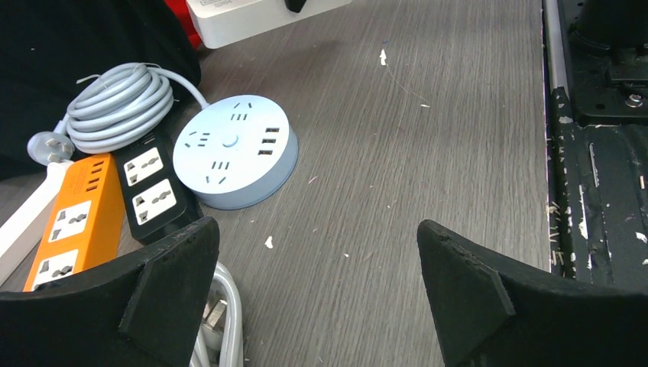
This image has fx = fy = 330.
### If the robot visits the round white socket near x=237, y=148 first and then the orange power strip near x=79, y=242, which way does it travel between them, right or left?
Left.

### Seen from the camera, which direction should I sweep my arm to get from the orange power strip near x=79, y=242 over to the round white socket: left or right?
Right.

